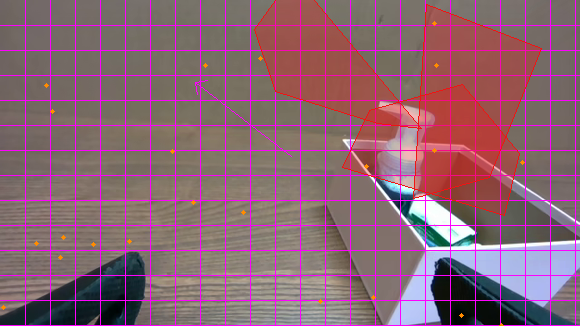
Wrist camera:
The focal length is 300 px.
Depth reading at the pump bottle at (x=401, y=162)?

11.8 inches

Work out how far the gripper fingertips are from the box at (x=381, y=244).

7.9 inches

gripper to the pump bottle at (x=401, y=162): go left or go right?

Right

